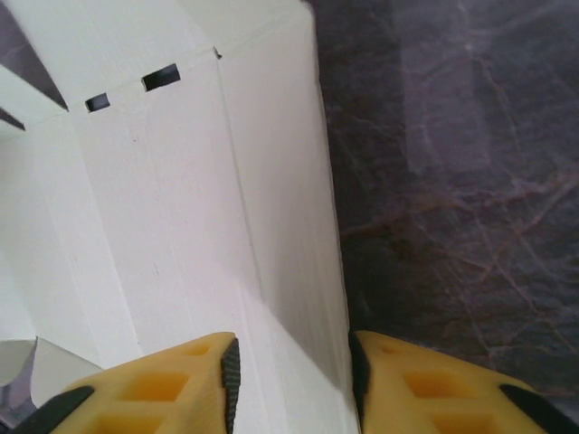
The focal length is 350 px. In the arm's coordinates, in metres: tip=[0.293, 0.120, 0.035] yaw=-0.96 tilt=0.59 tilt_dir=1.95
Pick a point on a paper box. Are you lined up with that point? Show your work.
Paper box: pixel (208, 208)
Going straight down, the gripper lands at: (317, 323)
Offset right in the picture ≈ -0.042 m
Offset up in the picture ≈ 0.028 m
Picture right, in the arm's axes = (cos(yaw), sin(yaw)) = (cos(-0.96), sin(-0.96)) = (0.574, -0.819)
Picture up, in the arm's axes = (-sin(yaw), cos(yaw)) = (0.819, 0.574)
Move = offset right × picture right + offset up × picture up = -0.042 × (0.574, -0.819) + 0.028 × (0.819, 0.574) = (-0.001, 0.050) m
Target = tip + move = (0.293, 0.120) + (-0.001, 0.050) = (0.292, 0.170) m
Length of the move = √((-0.001)² + 0.050²) = 0.050 m
Lined up (within 0.02 m)? 0.050 ≥ 0.02, so no
